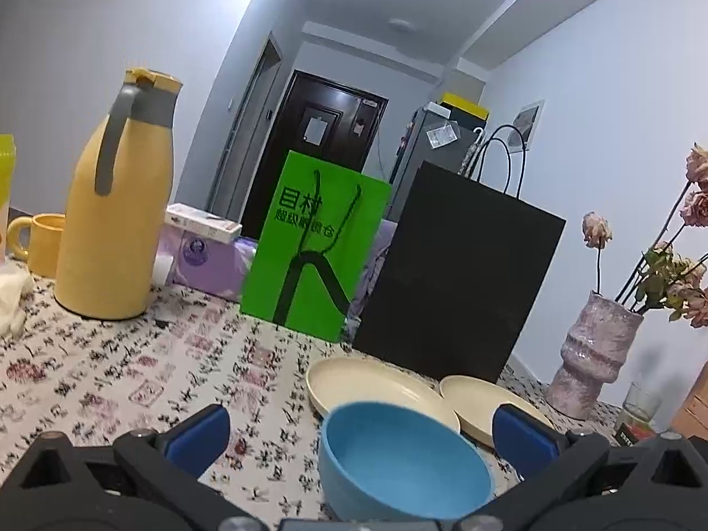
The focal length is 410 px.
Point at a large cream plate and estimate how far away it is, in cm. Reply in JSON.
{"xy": [335, 381], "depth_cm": 56.9}
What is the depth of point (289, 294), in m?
0.686
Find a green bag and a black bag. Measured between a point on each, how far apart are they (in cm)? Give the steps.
Green bag: pixel (325, 211), depth ≈ 65.4 cm
Black bag: pixel (469, 256), depth ≈ 66.6 cm
Difference in the image plane ≈ 24.7 cm
Depth difference = 66.6 − 65.4 = 1.2 cm
Total distance = √(difference in the image plane² + depth difference²) = √(24.7² + 1.2²) = 24.7 cm
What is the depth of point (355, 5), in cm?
339.2
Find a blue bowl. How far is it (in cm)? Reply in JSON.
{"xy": [387, 460], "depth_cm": 38.6}
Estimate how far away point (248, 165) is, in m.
4.607
